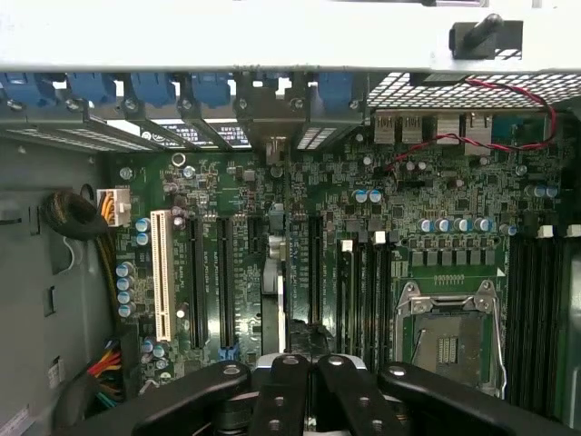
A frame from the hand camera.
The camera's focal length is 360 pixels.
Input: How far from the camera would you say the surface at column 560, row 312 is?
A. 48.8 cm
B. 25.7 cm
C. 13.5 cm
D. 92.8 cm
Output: B.
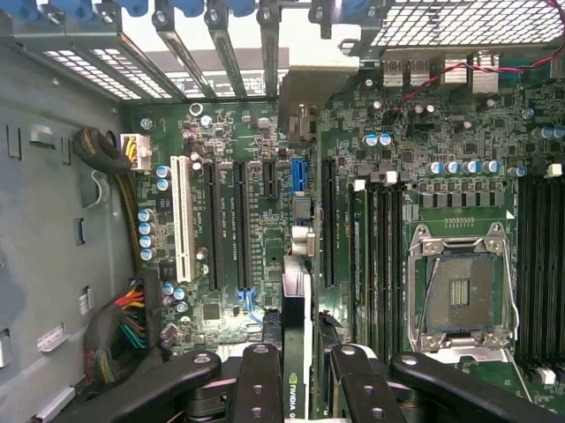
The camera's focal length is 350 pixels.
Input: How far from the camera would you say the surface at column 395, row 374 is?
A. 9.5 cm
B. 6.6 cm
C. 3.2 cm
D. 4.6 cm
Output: A.
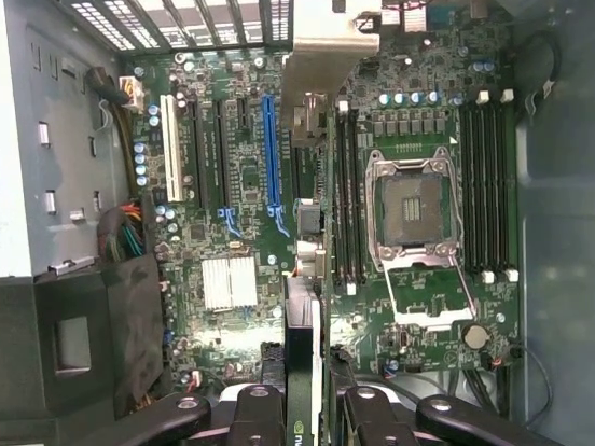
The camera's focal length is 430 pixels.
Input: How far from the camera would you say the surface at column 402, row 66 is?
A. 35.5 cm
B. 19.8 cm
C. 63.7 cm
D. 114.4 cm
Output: A.
